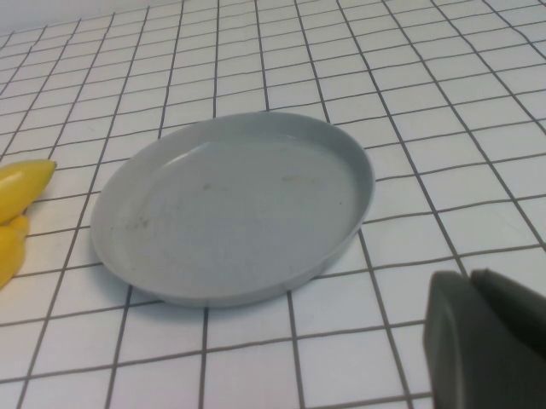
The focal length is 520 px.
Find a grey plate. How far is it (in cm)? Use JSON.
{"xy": [235, 208], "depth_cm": 35.9}
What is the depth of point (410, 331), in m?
0.27
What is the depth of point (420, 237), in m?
0.31
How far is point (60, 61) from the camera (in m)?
0.61
